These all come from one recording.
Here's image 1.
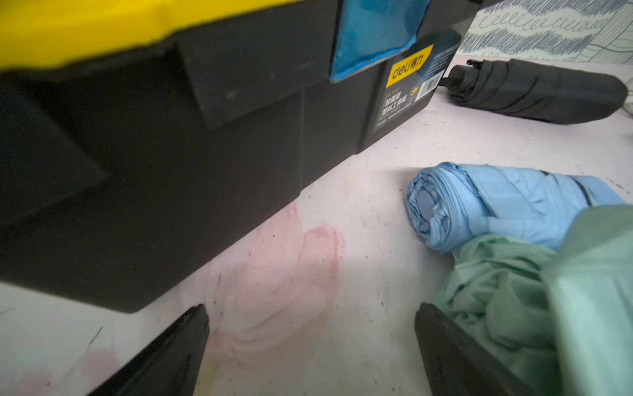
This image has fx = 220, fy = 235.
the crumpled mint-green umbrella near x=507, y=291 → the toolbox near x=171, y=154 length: 5in
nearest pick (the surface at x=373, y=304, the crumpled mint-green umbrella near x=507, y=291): The crumpled mint-green umbrella near x=507, y=291
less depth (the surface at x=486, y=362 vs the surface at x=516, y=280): The surface at x=486, y=362
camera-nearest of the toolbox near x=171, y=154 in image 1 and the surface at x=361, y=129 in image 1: The toolbox near x=171, y=154 in image 1
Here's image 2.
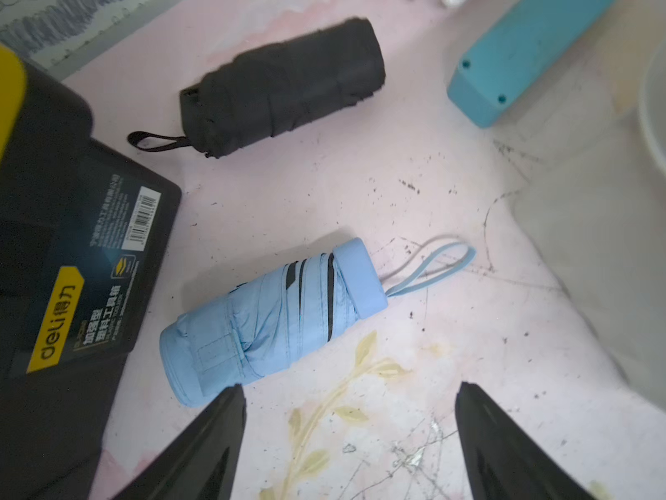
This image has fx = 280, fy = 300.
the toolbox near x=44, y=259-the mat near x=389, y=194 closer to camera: The toolbox
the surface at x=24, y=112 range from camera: 5in
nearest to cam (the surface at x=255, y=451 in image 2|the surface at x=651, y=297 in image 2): The surface at x=651, y=297 in image 2
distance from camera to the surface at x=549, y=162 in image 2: 8in
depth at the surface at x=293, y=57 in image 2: 8in
